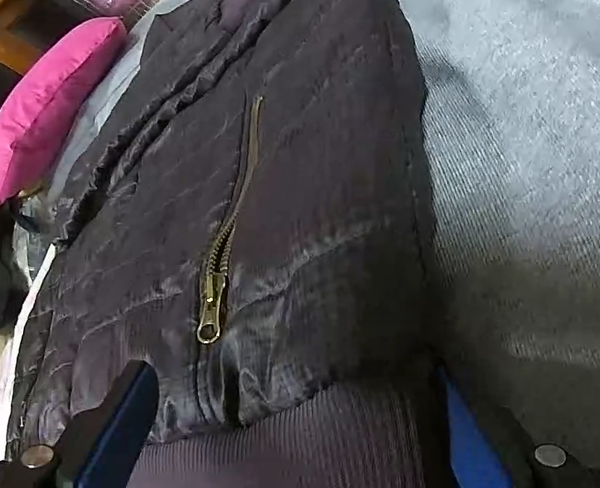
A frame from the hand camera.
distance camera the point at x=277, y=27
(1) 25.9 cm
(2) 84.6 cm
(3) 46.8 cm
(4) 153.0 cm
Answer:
1
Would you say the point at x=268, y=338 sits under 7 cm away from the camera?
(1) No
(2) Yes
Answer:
1
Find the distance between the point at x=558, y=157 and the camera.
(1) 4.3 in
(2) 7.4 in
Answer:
1
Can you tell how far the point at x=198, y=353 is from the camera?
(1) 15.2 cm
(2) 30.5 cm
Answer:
1
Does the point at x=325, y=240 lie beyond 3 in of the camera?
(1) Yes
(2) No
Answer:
1
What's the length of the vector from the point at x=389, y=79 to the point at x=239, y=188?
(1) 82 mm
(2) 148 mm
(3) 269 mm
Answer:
1
